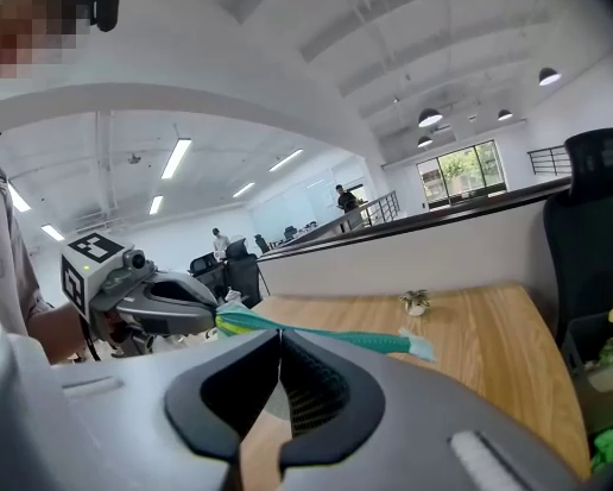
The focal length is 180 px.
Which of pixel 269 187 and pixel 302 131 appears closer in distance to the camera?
pixel 302 131

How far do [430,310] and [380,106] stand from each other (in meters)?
5.743

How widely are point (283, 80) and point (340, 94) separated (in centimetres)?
254.5

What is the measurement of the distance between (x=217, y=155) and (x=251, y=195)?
97.50 inches

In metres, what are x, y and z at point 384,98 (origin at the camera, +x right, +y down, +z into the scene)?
(2.129, -3.801, 3.794)

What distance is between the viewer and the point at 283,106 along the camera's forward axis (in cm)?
152.8

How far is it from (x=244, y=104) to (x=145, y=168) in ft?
12.702

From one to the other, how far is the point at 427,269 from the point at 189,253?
21.855 ft

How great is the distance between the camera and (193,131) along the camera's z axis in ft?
9.332

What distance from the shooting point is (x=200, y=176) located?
4.781 metres

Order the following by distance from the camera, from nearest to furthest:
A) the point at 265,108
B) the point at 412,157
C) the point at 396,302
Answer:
1. the point at 396,302
2. the point at 265,108
3. the point at 412,157

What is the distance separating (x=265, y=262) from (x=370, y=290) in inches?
24.73

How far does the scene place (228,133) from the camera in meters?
3.482

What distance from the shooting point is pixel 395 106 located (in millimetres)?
4248

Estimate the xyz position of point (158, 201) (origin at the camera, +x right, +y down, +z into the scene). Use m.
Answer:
(-3.790, -1.160, 3.674)

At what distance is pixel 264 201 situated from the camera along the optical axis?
650.5 centimetres

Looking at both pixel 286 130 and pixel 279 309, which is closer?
pixel 279 309

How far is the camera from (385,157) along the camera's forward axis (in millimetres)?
6083

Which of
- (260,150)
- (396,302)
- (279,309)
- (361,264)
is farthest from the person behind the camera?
(260,150)

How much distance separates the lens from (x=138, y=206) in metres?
4.155

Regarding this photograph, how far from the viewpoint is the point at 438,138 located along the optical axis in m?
4.989

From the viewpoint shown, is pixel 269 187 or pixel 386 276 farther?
pixel 269 187

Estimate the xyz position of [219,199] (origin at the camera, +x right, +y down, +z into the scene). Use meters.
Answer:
(-3.337, -1.810, 6.310)
